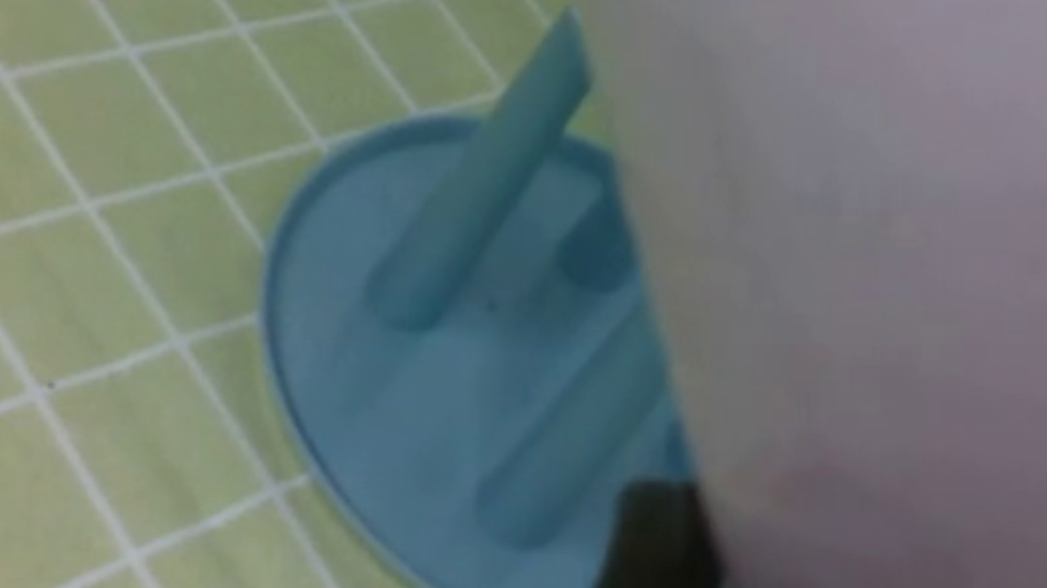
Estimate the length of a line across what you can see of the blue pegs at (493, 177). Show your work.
True size: about 1.8 cm
Edges: (464, 156), (520, 196)
Apparent size = sqrt((520 - 464)^2 + (196 - 156)^2) = 69 px
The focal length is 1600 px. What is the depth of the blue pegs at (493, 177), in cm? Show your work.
Distance = focal length * true size / apparent size = 1600 * 1.8 / 69 = 41.7 cm
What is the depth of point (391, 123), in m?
0.500
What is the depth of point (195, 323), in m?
0.432
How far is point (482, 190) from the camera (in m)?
0.419
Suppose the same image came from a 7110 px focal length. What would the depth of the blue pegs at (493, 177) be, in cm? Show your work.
Distance = focal length * true size / apparent size = 7110 * 1.8 / 69 = 185.5 cm
